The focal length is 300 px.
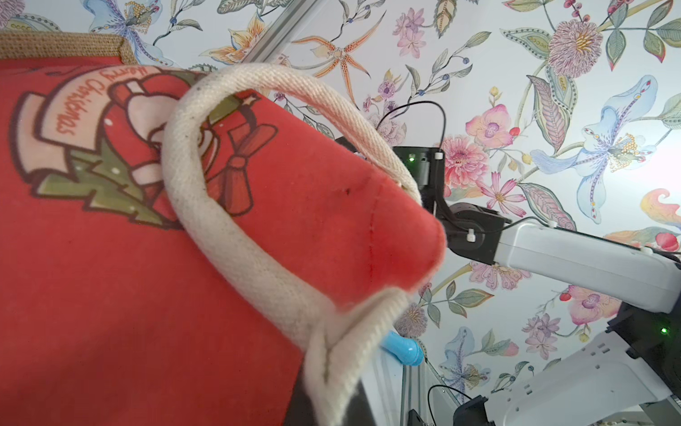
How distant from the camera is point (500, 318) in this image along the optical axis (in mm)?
743

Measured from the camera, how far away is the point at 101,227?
10.0 cm

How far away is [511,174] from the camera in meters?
0.670

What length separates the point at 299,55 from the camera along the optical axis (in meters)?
0.718

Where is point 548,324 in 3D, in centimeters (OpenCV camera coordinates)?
(47.2, 23.6, 72.2)

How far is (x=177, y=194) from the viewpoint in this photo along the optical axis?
115 millimetres

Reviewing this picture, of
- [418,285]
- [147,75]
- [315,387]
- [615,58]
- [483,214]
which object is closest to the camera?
[315,387]

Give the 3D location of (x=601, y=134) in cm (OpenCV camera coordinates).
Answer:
(52.1, -14.9, 61.7)

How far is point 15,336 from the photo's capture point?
0.270ft

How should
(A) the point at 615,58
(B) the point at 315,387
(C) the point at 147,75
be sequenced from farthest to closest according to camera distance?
(A) the point at 615,58
(C) the point at 147,75
(B) the point at 315,387

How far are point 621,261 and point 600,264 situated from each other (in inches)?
0.77

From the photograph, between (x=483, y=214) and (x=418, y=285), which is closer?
(x=418, y=285)

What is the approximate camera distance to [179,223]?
11.5cm

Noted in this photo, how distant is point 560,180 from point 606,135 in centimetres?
11.1

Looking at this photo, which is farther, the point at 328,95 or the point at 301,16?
the point at 301,16

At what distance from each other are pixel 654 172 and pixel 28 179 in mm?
885

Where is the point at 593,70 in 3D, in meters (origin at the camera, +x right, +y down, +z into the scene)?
(0.494, -0.264, 0.597)

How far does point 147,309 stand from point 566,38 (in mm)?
793

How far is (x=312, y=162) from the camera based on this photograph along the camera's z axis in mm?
134

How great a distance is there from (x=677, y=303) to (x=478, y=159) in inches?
15.84

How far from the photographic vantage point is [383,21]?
26.00 inches

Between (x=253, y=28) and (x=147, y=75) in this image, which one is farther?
(x=253, y=28)

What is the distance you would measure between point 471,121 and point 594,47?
0.248 m
